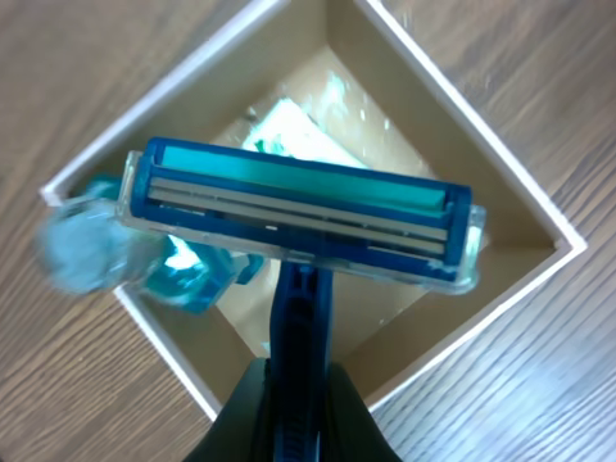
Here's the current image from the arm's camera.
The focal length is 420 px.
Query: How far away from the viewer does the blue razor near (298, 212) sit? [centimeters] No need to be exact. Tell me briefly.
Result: Close to 7 cm.
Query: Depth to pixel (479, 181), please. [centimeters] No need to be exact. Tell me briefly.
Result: It's about 23 cm away.
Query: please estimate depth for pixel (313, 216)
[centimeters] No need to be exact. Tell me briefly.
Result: It's roughly 7 cm from the lens.
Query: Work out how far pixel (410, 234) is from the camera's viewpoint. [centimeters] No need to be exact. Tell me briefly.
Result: Depth: 7 cm.
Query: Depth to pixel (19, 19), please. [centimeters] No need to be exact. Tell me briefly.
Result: I'd say 31 cm.
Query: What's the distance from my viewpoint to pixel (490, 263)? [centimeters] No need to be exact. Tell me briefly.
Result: The depth is 25 cm.
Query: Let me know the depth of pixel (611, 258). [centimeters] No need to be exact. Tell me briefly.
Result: Roughly 29 cm from the viewpoint.
